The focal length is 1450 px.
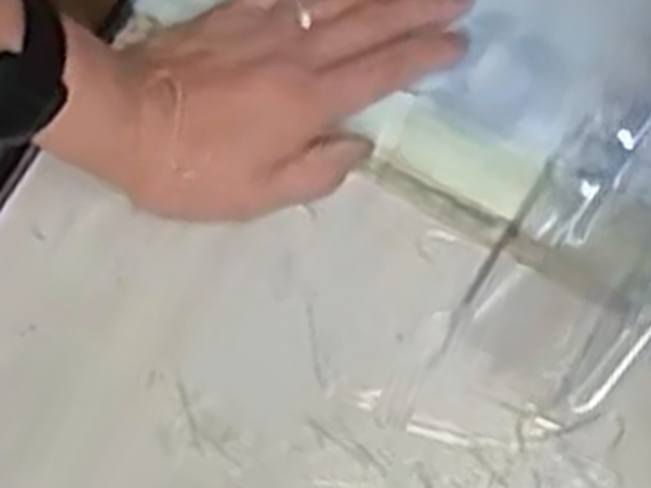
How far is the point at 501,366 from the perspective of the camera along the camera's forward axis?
58.1cm

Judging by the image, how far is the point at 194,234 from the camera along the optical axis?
59.6cm

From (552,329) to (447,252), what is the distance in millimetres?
53

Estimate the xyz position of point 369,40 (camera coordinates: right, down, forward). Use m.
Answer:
(0.018, -0.083, 0.589)

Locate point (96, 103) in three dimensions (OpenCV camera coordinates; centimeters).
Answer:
(-8.7, -5.3, 55.5)

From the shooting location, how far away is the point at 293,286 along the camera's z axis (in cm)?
59.0

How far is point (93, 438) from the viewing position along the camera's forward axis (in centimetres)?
58.1

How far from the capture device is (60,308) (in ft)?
1.94

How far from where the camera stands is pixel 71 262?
0.59 metres

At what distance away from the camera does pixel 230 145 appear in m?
0.57

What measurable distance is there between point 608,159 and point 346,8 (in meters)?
0.13

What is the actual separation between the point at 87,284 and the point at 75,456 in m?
0.07

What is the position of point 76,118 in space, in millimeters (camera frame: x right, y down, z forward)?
(-94, -48, 555)

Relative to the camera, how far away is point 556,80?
0.59 m

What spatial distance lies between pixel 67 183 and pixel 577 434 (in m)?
0.23

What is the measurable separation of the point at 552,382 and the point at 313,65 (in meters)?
0.16

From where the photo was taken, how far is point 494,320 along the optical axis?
0.59 metres
